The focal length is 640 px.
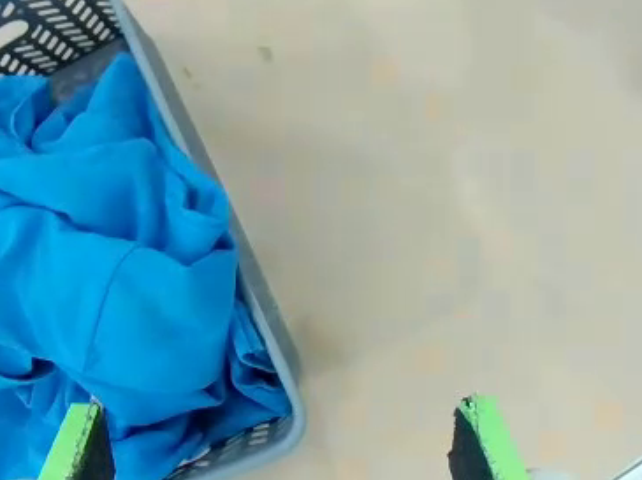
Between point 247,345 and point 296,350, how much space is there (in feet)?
0.44

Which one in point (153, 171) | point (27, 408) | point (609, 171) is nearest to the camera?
point (153, 171)

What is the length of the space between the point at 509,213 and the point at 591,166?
7.2 centimetres

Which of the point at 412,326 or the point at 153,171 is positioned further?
the point at 412,326

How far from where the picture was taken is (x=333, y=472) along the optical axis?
17.39 inches

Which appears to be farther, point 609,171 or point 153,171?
point 609,171

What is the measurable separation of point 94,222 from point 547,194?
303 millimetres

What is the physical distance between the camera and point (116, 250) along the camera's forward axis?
11.07 inches

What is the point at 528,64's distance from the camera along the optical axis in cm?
43.0

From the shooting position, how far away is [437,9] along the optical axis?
0.43 m

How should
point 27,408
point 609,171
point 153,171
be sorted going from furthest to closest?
point 609,171
point 27,408
point 153,171

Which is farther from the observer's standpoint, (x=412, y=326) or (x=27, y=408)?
(x=412, y=326)

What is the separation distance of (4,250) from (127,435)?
11.8 cm

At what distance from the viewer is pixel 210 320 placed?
29.6 cm

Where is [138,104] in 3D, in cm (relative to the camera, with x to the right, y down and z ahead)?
(-10.0, -7.4, 33.4)

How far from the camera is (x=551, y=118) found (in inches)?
16.95

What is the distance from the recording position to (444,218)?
435 mm

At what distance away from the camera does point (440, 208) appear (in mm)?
435

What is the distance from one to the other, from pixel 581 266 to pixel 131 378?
1.025 feet

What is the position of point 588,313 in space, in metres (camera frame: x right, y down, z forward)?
(0.194, 0.054, 0.433)

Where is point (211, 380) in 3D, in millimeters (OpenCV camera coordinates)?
(-54, 71, 313)

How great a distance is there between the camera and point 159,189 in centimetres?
31.1

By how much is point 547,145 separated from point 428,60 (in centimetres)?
10.4
